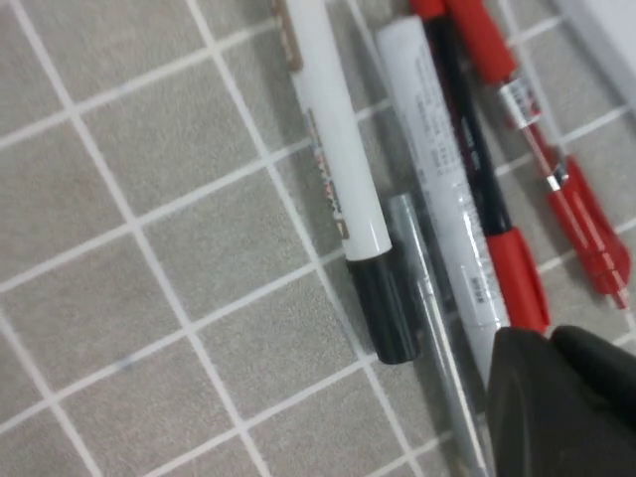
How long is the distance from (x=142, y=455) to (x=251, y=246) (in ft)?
0.25

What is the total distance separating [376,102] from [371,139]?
0.01 metres

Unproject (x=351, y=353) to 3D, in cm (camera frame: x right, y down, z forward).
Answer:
(1.3, 3.7, 20.6)

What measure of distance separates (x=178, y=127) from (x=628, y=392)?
0.15m

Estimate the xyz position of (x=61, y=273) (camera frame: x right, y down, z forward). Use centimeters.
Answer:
(-7.8, 0.9, 18.9)

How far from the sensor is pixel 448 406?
212 millimetres

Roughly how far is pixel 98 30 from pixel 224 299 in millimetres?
92

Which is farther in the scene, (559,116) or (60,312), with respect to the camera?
(559,116)

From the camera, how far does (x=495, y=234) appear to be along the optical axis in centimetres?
20.0

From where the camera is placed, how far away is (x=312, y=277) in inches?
7.96

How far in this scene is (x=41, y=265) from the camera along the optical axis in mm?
188

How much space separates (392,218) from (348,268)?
2.3 centimetres

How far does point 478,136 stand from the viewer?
0.644 feet

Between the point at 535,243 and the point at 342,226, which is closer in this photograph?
the point at 342,226

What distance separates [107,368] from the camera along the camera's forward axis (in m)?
0.19

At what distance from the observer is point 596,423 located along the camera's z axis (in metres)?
0.07

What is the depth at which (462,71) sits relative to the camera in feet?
0.64

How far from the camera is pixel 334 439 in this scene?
208 mm

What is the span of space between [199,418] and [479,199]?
0.385 feet

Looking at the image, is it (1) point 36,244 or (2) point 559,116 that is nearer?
(1) point 36,244

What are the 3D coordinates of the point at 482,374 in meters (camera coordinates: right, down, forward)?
(0.058, 0.043, 0.205)
